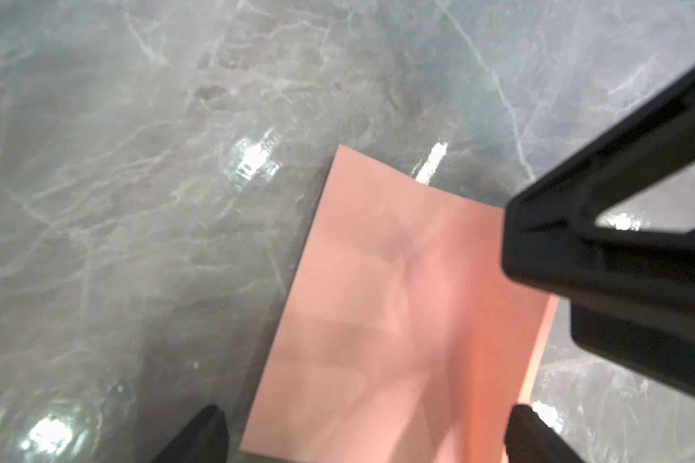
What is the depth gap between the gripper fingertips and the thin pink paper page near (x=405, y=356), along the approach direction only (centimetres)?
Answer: The thin pink paper page near (x=405, y=356) is 2.0 cm ahead.
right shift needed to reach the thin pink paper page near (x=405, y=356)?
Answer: yes
